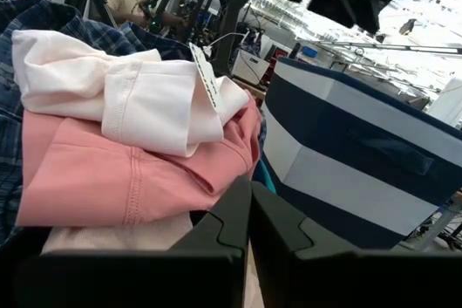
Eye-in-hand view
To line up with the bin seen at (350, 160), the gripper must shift right.
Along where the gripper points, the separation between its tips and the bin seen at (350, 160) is 260 mm.
